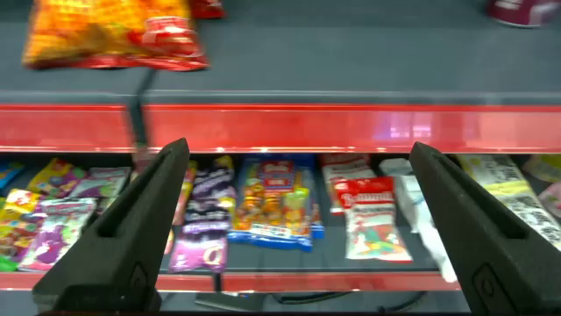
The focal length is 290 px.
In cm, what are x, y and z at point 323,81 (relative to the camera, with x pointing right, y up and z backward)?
(3.5, 6.6, -23.5)

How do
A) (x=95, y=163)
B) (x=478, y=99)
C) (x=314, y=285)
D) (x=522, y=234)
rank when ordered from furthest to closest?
(x=95, y=163)
(x=314, y=285)
(x=478, y=99)
(x=522, y=234)

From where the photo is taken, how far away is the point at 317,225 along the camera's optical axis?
0.545 m

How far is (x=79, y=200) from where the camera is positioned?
1.821 ft

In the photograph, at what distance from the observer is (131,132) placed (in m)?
0.228

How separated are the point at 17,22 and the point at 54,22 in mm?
144

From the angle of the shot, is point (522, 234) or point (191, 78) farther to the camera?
point (191, 78)

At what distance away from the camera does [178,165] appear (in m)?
0.115

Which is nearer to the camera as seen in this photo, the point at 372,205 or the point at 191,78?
the point at 191,78

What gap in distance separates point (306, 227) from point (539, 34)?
40.2 cm

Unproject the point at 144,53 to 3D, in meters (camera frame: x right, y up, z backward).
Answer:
(-0.115, 0.092, -0.240)

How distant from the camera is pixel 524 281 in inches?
2.64

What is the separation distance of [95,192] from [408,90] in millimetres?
612

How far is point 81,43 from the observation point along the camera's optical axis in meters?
0.226

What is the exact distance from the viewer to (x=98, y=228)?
0.261ft

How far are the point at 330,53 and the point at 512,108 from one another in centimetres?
15.2

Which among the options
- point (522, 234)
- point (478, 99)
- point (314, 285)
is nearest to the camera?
point (522, 234)

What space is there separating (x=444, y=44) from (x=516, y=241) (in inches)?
10.24

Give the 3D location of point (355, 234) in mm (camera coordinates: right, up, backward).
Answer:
(137, -133, -527)

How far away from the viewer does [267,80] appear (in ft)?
0.773

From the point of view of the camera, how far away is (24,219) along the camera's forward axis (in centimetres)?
55.0

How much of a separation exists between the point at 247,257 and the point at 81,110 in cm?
37.8

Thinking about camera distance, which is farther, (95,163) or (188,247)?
(95,163)
